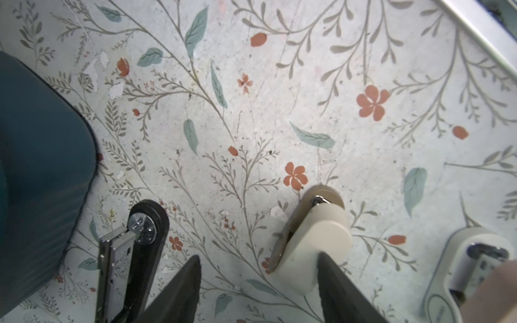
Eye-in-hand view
Prompt: Hit the pale blue-white small stapler located at <470, 268> sideways toward the nearest side edge of the frame. Which way is that, left or right?
Response: right

Prompt: Which way, left or right, should the robot turn its wrist to bring the pale blue-white small stapler located at <470, 268> to the middle of the picture?
Response: right

